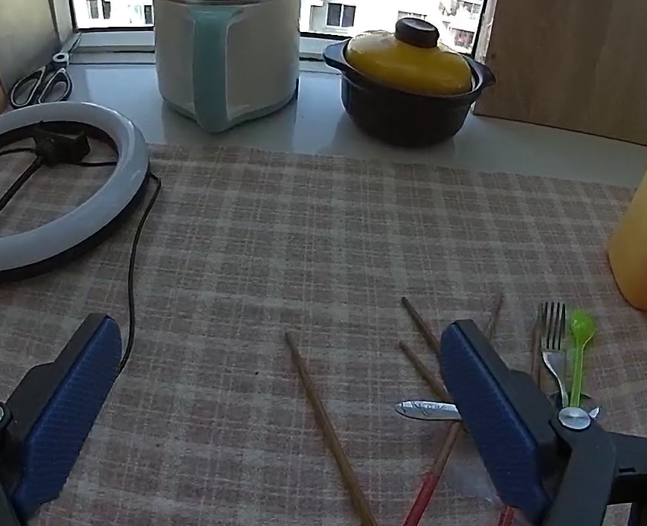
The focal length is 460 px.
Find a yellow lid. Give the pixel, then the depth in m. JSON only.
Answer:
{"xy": [401, 60], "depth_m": 0.433}

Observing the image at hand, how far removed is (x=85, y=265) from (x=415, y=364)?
0.263m

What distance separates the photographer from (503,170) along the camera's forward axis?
486 millimetres

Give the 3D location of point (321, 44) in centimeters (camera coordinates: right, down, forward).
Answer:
(0.2, -31.2, 60.6)

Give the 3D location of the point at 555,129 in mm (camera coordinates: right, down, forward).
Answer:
(335, -177, 573)

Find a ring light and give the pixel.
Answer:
(29, 190)

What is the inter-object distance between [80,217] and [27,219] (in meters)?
0.085

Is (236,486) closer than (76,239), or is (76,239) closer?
(236,486)

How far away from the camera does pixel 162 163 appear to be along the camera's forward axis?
0.424 meters

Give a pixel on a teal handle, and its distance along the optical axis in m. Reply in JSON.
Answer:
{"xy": [210, 64], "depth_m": 0.378}

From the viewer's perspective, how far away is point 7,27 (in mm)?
428

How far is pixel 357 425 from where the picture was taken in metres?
0.282

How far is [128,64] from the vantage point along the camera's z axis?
1.855 ft

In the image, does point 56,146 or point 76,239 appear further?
point 56,146

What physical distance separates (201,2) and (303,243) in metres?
0.247

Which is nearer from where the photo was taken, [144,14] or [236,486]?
[236,486]

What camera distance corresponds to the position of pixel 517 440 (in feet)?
0.254

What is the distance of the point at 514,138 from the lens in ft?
1.767

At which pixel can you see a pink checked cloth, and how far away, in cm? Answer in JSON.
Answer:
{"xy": [228, 264], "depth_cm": 35.4}

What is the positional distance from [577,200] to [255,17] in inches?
15.76

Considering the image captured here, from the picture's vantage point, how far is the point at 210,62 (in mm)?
377
